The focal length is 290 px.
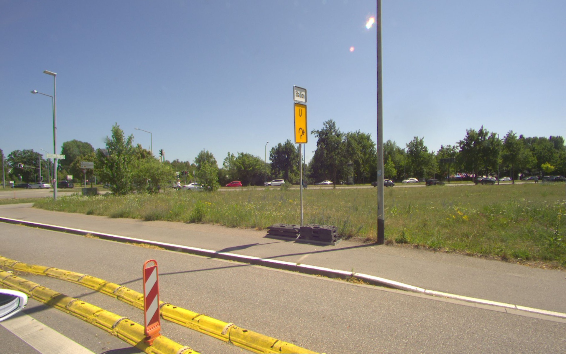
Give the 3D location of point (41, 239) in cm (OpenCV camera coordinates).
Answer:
(-682, 153, 815)

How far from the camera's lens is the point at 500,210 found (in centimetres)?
1000

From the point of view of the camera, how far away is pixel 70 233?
29.6ft

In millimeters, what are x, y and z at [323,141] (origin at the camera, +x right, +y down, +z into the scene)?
(6401, -6340, 46195)

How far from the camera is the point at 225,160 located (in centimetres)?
7013

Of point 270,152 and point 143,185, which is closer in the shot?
point 143,185

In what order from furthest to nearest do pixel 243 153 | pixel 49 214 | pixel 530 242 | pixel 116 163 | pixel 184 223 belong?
pixel 243 153, pixel 116 163, pixel 49 214, pixel 184 223, pixel 530 242

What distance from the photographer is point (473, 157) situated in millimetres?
52007

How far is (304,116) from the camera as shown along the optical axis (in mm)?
7105

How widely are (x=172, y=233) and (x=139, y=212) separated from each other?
4627 millimetres

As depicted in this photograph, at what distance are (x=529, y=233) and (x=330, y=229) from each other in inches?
185

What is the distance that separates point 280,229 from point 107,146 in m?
22.6

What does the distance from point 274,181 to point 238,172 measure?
10077 mm

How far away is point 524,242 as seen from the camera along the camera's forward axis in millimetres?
6043

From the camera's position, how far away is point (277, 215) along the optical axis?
983 centimetres

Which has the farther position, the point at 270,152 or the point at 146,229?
the point at 270,152

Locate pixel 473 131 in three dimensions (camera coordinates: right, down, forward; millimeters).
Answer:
(36082, -9254, 54844)

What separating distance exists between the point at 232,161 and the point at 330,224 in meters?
63.5

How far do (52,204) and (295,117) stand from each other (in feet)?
52.5

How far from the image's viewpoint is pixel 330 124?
1826 inches

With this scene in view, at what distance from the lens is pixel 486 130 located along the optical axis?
51.9 metres

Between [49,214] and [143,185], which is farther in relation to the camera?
[143,185]

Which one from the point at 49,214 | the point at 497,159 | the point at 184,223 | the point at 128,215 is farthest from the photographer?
the point at 497,159
